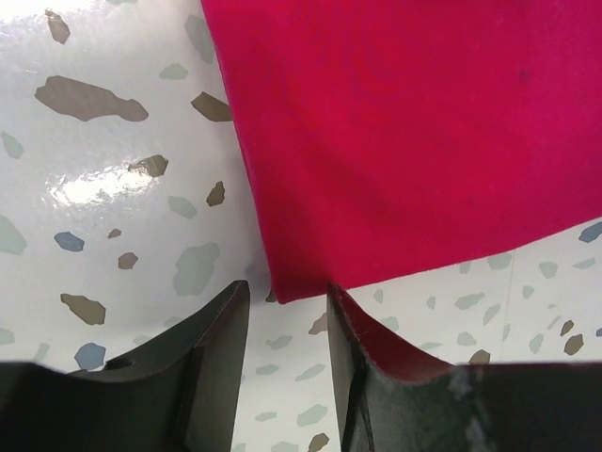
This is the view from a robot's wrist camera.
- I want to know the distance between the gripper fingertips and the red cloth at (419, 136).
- Something like 7.8 centimetres.
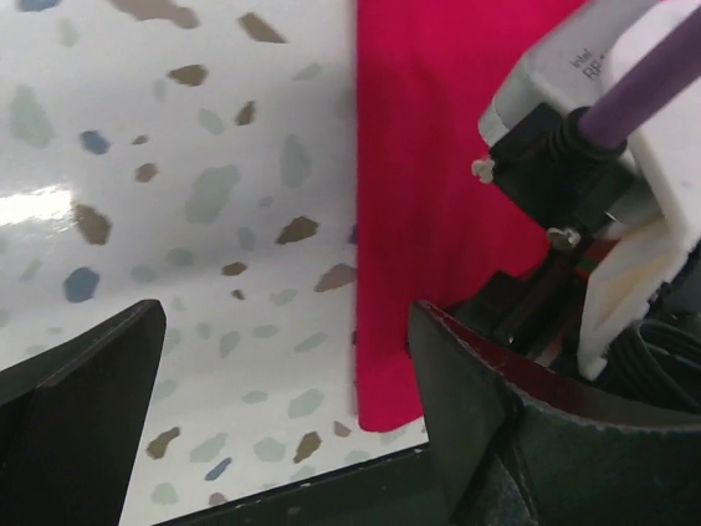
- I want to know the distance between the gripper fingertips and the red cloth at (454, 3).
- Something like 14.2 centimetres.
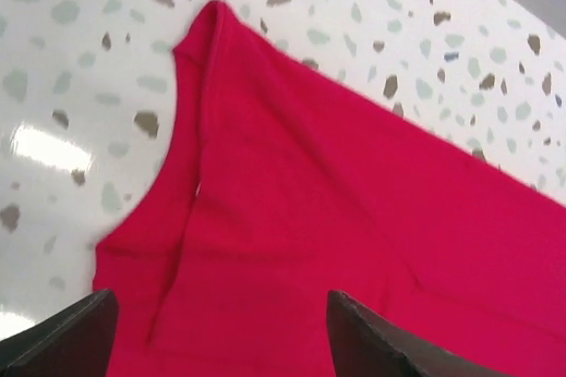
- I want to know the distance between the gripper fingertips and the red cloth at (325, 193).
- Something like 20.6 centimetres.
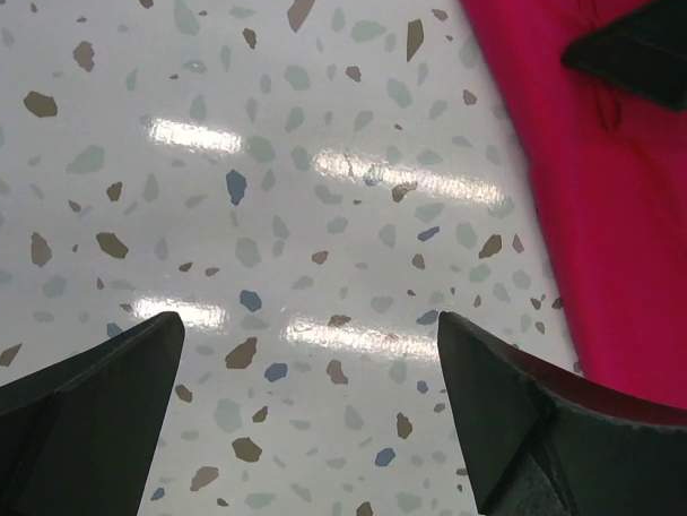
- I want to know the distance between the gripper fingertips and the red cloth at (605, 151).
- Something like 25.8 centimetres.
